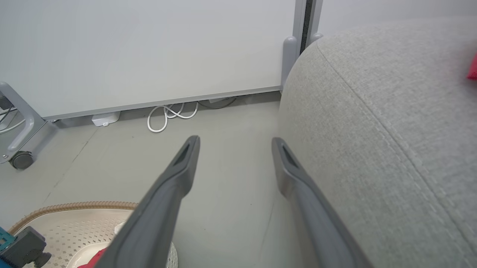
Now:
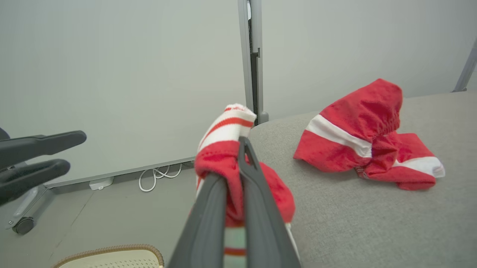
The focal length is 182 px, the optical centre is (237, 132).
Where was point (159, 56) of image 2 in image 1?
out of view
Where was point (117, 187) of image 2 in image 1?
[124, 125]
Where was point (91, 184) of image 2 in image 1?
[94, 119]
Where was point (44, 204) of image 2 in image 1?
[46, 138]
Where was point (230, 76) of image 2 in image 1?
out of view
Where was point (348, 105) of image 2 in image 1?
out of view
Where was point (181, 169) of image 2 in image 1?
[197, 110]
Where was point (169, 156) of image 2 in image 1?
[182, 90]
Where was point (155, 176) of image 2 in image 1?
[167, 115]
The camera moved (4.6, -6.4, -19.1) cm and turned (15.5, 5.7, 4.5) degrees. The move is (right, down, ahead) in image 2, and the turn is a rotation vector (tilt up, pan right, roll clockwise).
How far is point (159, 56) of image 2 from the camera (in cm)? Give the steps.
In image 1: out of view, so can't triangulate
Depth by eye ≈ 61.8 cm
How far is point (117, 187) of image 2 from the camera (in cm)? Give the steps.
In image 1: (124, 125)
Lens distortion: small
With the camera's turn undone = (124, 125) rotated by (-15.5, -5.7, -4.5) degrees = (94, 187)
Shift in x = 94 - 117 = -23 px
Pixels from centre = 94 - 237 = -143 px
Depth = (focal length · move right - pixels from centre · move ahead) / shift = (182 · 4.6 - (-143) · (-19.1)) / (-23) = (837.2 - 2731.3) / (-23) = -1894.1 / (-23) = 82.4 cm
